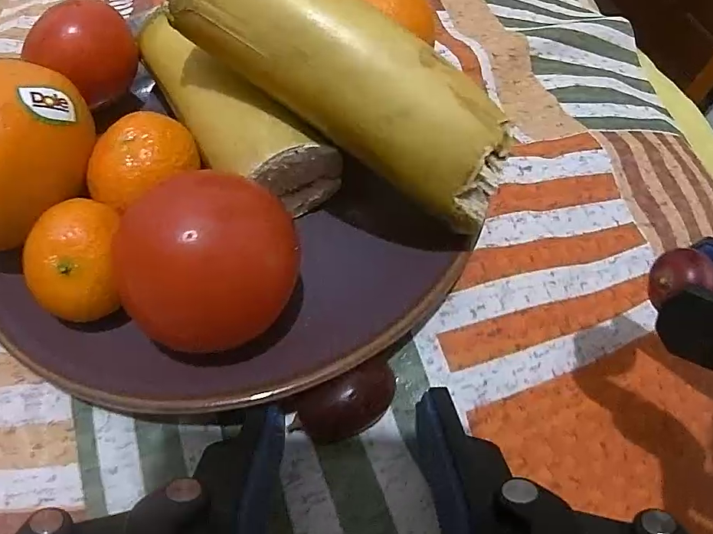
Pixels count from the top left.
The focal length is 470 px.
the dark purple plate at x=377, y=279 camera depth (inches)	5
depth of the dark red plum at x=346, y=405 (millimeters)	115
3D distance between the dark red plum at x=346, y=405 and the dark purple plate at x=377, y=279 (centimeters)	4
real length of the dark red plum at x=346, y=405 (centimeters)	3
